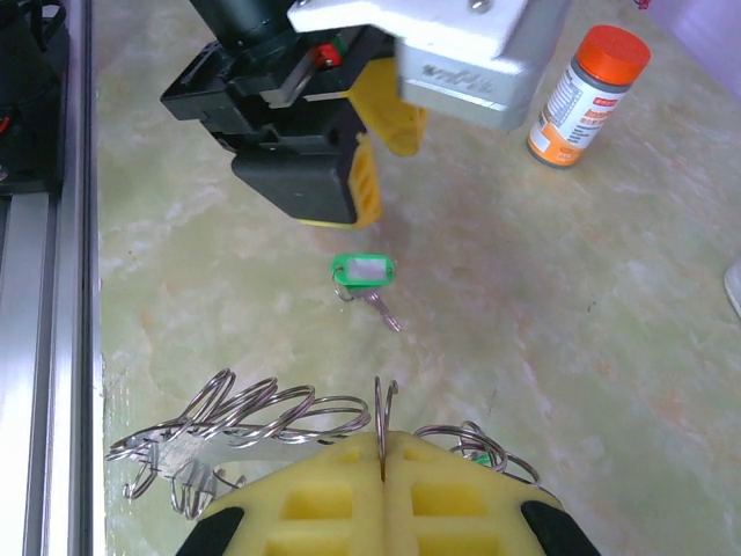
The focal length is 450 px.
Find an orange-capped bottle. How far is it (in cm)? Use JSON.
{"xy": [610, 58], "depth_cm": 33.2}
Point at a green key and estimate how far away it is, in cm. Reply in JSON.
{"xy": [353, 269], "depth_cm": 31.2}
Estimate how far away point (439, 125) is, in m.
0.424
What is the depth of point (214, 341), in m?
0.276
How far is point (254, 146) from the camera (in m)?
0.181
